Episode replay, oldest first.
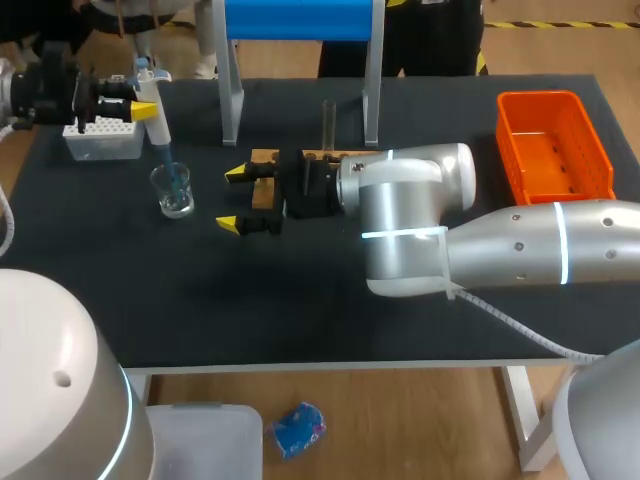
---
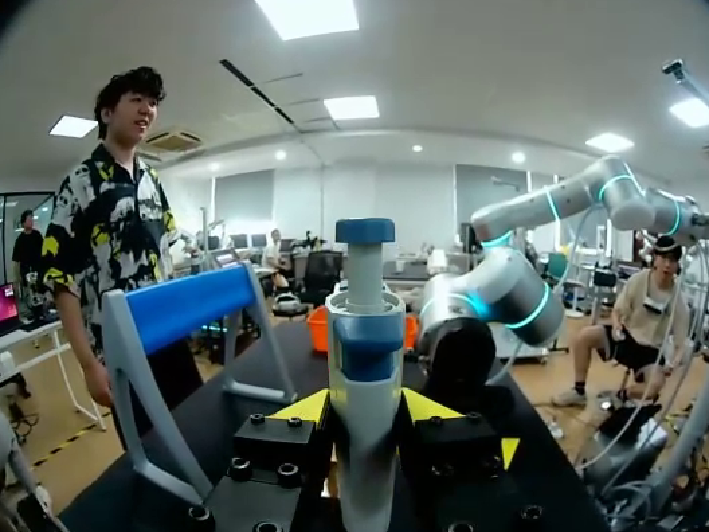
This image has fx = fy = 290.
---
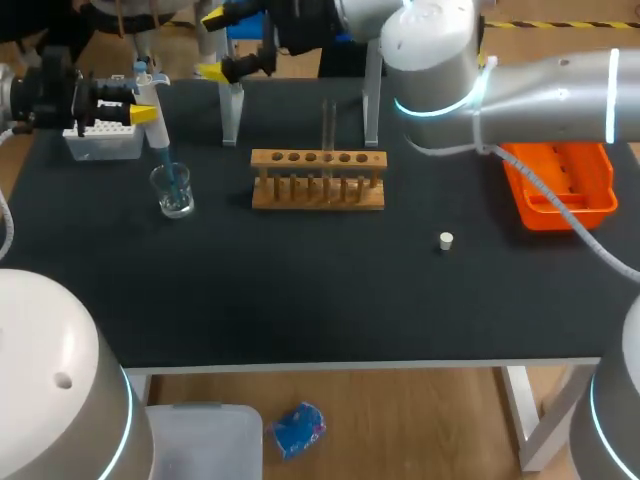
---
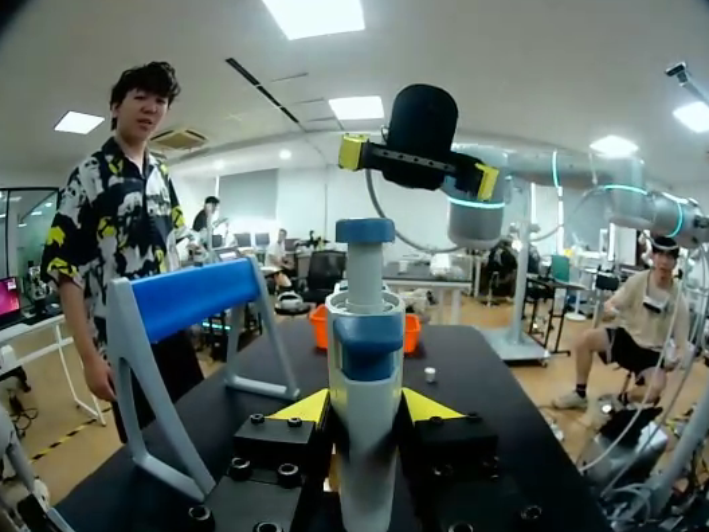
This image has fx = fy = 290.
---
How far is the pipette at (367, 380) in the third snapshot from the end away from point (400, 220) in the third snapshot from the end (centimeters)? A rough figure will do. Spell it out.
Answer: Five hundred fifty-three centimetres
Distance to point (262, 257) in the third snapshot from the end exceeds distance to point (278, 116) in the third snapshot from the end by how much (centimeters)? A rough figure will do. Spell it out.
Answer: One hundred eighty-two centimetres
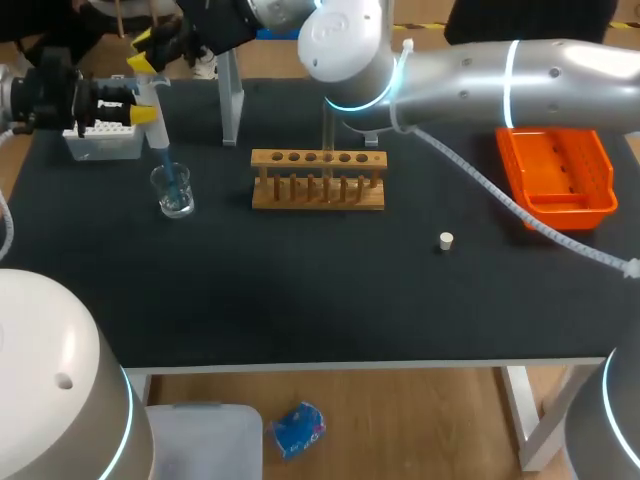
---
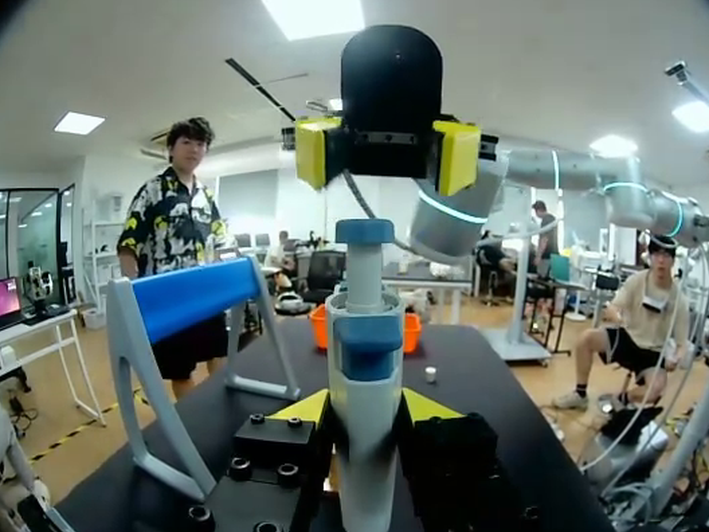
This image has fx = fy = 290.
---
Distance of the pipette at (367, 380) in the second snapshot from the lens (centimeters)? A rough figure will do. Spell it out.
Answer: Eight centimetres
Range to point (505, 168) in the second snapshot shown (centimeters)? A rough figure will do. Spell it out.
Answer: Five hundred nine centimetres
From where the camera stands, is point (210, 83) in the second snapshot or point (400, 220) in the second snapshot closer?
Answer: Point (210, 83) in the second snapshot
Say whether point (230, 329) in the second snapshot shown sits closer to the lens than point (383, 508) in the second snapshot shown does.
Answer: No
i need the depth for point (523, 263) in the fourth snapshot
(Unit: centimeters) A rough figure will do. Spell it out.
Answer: Two hundred thirty-three centimetres
